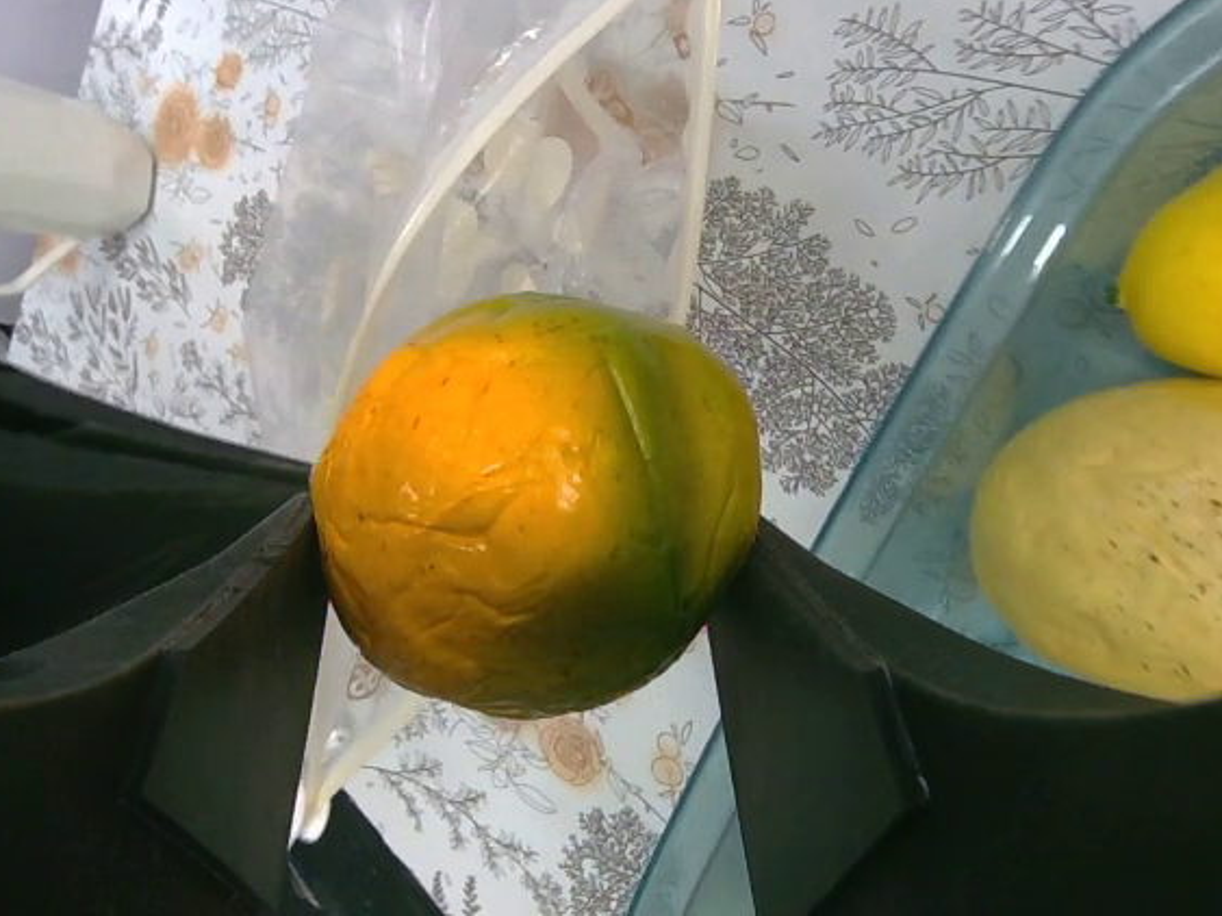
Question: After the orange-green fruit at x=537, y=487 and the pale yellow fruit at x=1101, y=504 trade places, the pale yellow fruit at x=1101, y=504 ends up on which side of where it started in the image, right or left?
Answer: left

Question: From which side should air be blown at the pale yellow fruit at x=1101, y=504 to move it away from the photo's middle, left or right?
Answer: left

